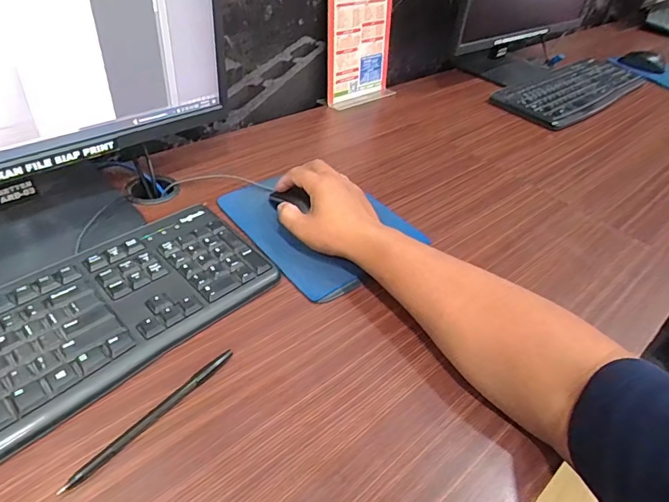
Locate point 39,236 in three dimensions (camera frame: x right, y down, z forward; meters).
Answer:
(-0.307, -0.015, 0.475)

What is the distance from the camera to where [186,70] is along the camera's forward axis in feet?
1.723

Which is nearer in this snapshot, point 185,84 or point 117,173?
point 185,84

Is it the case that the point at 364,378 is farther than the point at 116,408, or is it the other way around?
the point at 364,378

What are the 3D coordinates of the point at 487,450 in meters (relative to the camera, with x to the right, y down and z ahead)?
(0.122, 0.159, 0.364)

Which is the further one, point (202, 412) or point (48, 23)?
point (48, 23)

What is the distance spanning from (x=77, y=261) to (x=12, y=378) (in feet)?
0.417

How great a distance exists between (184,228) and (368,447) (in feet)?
0.969

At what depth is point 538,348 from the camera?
1.150 ft

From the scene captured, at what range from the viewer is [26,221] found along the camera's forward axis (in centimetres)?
48.6

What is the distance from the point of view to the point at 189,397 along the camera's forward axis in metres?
0.366

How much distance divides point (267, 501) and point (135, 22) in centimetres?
45.7

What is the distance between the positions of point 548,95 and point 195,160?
699 millimetres

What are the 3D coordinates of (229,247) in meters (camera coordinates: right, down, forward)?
(-0.111, -0.003, 0.481)

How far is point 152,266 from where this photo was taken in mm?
449

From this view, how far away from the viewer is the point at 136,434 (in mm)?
341

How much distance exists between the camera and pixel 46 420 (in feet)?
1.104

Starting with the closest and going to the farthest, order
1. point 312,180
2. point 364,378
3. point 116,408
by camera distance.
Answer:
point 116,408
point 364,378
point 312,180

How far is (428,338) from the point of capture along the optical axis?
0.431 m

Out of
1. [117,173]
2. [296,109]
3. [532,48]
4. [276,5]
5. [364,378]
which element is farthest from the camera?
[532,48]

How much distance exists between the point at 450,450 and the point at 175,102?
46.4 centimetres

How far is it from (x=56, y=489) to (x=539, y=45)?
1257mm

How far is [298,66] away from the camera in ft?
2.489
